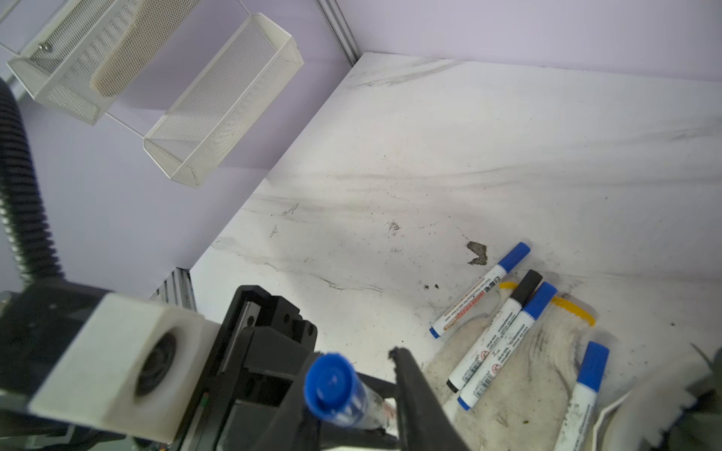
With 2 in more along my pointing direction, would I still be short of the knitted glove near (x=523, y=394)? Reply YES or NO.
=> YES
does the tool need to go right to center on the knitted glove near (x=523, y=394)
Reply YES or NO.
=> YES
